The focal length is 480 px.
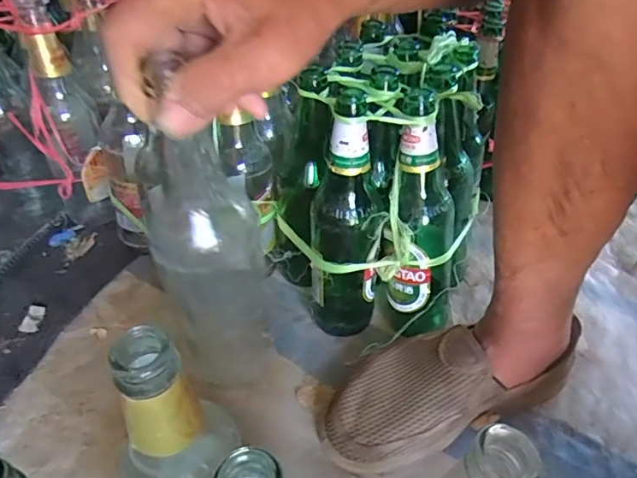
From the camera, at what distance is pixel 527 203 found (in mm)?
335

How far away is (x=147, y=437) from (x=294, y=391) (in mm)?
264

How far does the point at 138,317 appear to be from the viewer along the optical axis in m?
0.559

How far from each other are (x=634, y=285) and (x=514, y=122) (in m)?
0.474

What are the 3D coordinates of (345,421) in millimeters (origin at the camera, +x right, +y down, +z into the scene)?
(25, 163, 440)

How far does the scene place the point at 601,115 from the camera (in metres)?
0.257

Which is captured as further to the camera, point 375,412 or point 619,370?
point 619,370

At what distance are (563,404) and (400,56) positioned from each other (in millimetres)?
393

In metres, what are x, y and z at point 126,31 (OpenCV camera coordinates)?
(-0.088, -0.096, 0.224)

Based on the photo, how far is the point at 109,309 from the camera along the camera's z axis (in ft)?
1.837

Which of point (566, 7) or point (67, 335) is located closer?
point (566, 7)

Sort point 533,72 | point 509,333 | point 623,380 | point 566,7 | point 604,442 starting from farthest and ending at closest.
point 623,380 → point 604,442 → point 509,333 → point 533,72 → point 566,7

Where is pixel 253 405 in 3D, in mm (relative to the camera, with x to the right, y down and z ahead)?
(-60, 157, 471)

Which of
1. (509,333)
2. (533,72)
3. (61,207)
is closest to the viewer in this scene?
(533,72)

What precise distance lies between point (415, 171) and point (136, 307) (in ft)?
1.160

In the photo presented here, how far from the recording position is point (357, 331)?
0.535 metres

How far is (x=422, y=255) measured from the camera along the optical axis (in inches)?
18.06

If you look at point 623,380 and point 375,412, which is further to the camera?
point 623,380

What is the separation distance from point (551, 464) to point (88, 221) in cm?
60.6

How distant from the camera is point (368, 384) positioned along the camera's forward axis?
46.1 cm

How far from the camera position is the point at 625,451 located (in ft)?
1.529

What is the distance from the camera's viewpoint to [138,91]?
24.5cm

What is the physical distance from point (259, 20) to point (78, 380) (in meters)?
0.428
